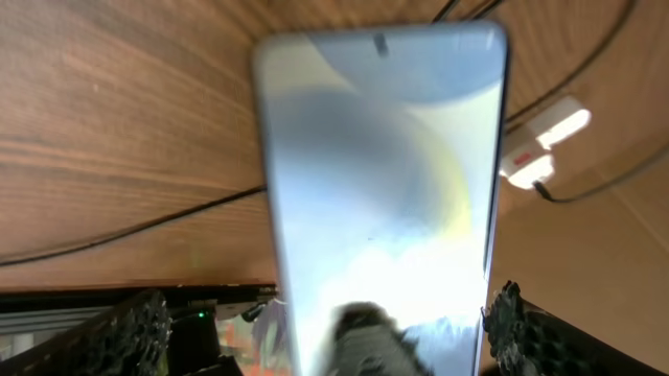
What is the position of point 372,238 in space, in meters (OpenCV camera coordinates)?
(0.012, 0.017, 0.112)

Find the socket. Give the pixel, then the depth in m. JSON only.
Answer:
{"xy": [538, 141], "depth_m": 0.377}

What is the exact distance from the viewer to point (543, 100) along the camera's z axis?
0.359m

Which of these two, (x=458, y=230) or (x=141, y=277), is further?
(x=141, y=277)

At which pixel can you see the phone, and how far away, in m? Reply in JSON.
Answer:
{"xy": [382, 179], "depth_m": 0.106}

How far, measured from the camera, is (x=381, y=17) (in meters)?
0.198

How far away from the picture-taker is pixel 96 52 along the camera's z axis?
157mm

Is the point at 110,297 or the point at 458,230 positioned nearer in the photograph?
the point at 458,230

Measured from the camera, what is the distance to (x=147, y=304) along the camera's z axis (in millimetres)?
85

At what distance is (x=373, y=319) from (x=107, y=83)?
172mm

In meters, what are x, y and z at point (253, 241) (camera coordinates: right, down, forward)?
(-0.095, 0.062, 0.394)

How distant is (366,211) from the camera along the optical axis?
109 mm

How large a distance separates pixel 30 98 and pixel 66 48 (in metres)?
0.036

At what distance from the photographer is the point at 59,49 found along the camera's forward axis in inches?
5.94

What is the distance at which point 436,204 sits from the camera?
0.110m

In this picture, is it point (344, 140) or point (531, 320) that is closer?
point (531, 320)

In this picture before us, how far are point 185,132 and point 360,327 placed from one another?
0.166 metres

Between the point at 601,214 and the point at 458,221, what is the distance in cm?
72.2

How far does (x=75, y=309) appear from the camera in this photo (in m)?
0.338
